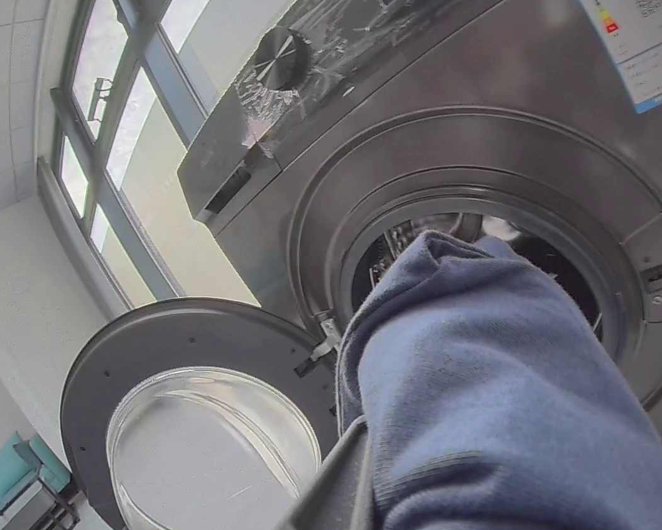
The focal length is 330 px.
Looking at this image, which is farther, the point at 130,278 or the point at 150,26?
the point at 130,278

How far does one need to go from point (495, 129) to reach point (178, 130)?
1.551m

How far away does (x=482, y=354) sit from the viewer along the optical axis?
0.221 ft

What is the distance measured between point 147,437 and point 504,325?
46.8 cm

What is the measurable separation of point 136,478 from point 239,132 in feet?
1.522

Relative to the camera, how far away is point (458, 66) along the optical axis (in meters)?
0.200

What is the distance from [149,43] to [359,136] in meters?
1.790

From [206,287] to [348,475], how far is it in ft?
7.321

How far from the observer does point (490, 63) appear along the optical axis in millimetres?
186

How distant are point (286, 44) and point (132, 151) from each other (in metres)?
2.256

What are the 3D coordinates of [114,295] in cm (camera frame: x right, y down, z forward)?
(-237.2, 35.3, 330.8)

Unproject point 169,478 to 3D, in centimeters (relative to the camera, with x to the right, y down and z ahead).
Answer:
(-21.8, 27.5, 36.9)

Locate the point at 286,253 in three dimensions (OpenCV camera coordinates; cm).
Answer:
(-5.7, -1.5, 41.7)

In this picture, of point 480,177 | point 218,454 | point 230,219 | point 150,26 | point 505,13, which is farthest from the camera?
point 150,26

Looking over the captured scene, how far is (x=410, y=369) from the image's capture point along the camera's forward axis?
2.75 inches

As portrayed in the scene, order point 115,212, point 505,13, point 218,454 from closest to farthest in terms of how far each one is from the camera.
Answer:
point 505,13 < point 218,454 < point 115,212

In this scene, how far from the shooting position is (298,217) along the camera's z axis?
373 mm

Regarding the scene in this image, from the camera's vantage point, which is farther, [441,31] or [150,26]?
[150,26]

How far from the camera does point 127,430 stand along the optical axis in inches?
15.14

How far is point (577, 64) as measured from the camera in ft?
0.500

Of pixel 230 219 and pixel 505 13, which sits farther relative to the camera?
pixel 230 219

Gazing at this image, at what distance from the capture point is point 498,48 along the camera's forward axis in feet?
0.581

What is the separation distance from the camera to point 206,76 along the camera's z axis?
138.0 cm
